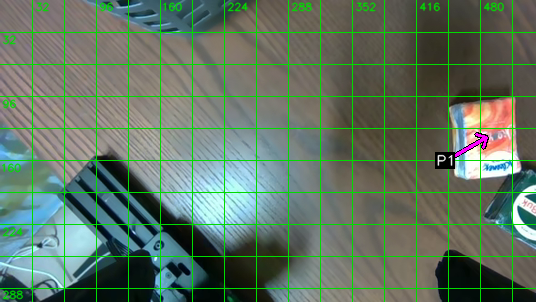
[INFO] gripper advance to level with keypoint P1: 0.186 metres
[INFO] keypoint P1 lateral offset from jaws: right 0.181 metres
